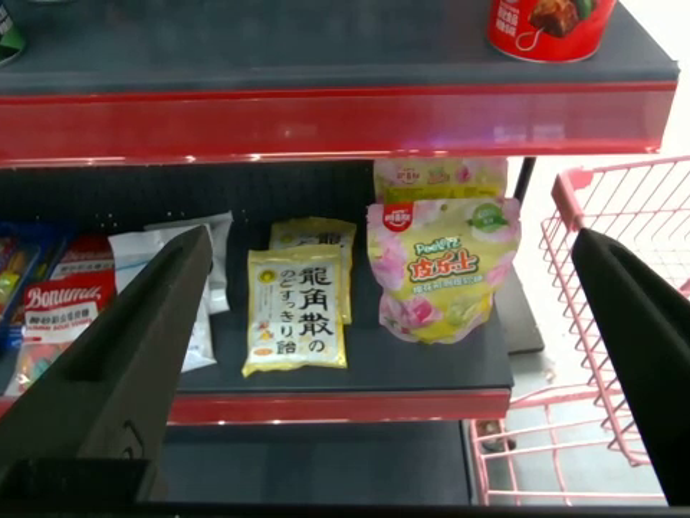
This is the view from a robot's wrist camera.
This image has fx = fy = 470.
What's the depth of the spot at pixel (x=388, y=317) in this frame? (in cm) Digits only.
64.0
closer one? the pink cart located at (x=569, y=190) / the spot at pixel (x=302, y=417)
pink cart located at (x=569, y=190)
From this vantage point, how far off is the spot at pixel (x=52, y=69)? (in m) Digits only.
0.281
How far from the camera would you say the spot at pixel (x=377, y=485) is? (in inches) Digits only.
34.3
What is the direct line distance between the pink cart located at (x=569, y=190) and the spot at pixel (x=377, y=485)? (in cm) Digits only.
64.1
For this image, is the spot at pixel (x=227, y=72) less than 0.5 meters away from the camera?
yes
